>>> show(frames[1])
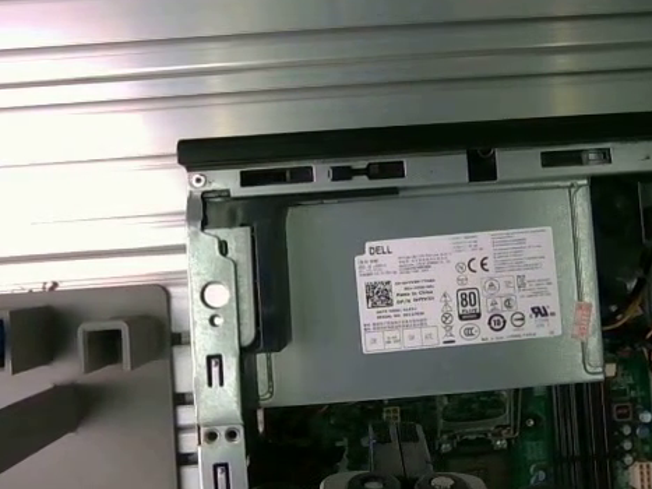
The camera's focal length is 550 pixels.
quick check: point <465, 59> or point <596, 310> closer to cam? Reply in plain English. Between point <465, 59> and point <596, 310>, the one that comes first in depth is point <596, 310>.
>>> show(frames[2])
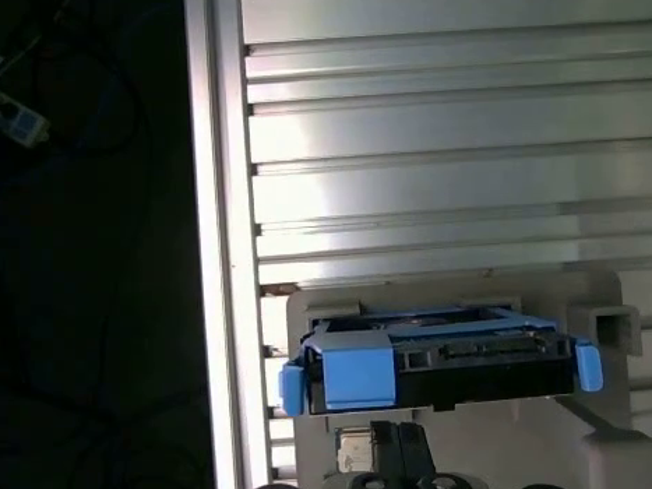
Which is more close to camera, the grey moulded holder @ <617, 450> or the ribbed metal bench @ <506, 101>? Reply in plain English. Measured from the camera, the closer of the grey moulded holder @ <617, 450> and the ribbed metal bench @ <506, 101> is the grey moulded holder.
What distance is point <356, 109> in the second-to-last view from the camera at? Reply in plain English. Point <356, 109> in the second-to-last view is at a depth of 37.4 cm.
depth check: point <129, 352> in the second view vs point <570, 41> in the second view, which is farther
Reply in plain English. Measured from the camera, the farther of point <129, 352> in the second view and point <570, 41> in the second view is point <129, 352> in the second view.
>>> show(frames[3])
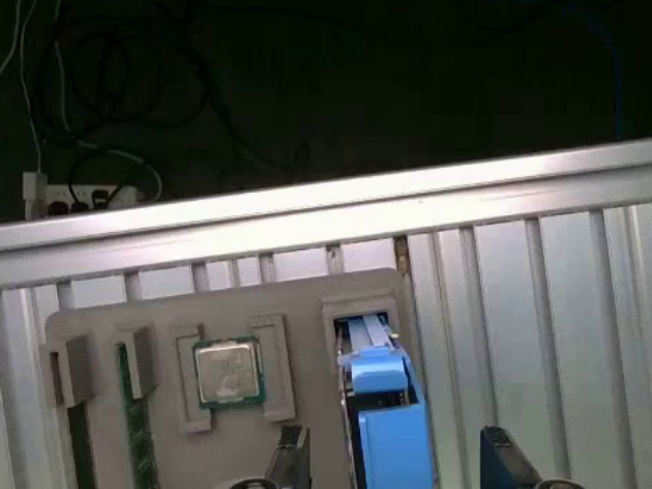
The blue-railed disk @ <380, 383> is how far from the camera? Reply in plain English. The range from the camera to the blue-railed disk @ <380, 383> is 16.5 cm.
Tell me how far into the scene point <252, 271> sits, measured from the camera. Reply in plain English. Looking through the camera, point <252, 271> is about 33.0 cm away.
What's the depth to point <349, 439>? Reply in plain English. Seen from the camera, point <349, 439> lies at a depth of 17.4 cm.
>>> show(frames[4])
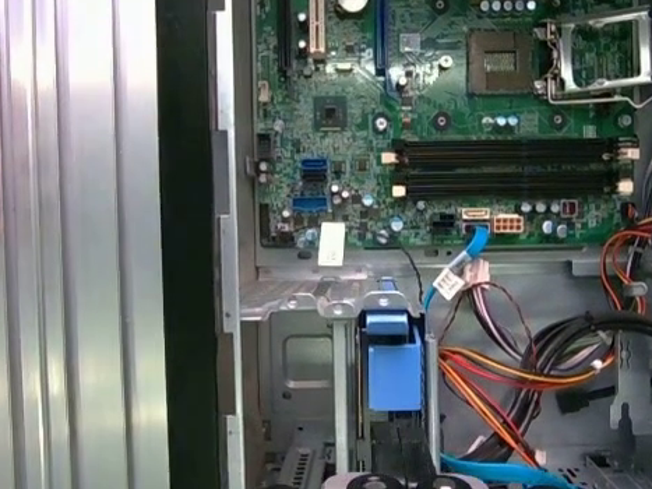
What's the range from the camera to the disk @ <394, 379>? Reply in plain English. The picture puts the disk @ <394, 379> at a depth of 21.9 cm.
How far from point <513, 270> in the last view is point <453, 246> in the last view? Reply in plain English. The real-world distance between point <453, 246> in the last view and point <513, 270> in the last view is approximately 4.5 cm.
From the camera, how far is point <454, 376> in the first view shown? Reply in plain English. The camera is separated from point <454, 376> in the first view shown by 21.0 cm.
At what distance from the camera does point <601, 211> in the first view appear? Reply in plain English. Point <601, 211> in the first view appears at a camera distance of 35.2 cm.
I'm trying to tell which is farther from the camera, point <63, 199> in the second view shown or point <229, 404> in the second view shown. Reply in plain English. Comparing point <63, 199> in the second view shown with point <229, 404> in the second view shown, the object at greater depth is point <63, 199> in the second view shown.
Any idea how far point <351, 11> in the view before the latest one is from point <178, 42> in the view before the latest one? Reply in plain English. distance from point <351, 11> in the view before the latest one to point <178, 42> in the view before the latest one is roughly 37.1 cm
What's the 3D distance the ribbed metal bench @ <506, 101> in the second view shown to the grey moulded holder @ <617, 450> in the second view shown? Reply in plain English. The ribbed metal bench @ <506, 101> in the second view shown and the grey moulded holder @ <617, 450> in the second view shown sit about 23.1 cm from each other.
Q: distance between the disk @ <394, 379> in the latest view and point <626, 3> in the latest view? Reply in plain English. The vector from the disk @ <394, 379> in the latest view to point <626, 3> in the latest view has a length of 28.9 cm.
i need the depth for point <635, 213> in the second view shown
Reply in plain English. From the lens, point <635, 213> in the second view shown is about 35.3 cm away.
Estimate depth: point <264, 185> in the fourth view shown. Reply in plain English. The distance from the camera to point <264, 185> in the fourth view shown is 36.0 cm.
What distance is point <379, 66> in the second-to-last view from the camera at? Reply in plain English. Looking through the camera, point <379, 66> in the second-to-last view is about 115.9 cm away.
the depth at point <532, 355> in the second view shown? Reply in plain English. The picture puts point <532, 355> in the second view shown at a depth of 20.4 cm.
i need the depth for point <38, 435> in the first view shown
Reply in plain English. Point <38, 435> in the first view shown has a depth from the camera of 33.1 cm.
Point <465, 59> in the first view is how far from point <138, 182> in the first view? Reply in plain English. In the real scene, point <138, 182> in the first view and point <465, 59> in the first view are separated by 23.8 cm, point to point.
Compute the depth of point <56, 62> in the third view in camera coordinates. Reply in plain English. The distance between the camera and point <56, 62> in the third view comes out to 119.4 cm.
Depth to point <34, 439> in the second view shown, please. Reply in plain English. The camera is separated from point <34, 439> in the second view shown by 123.4 cm.
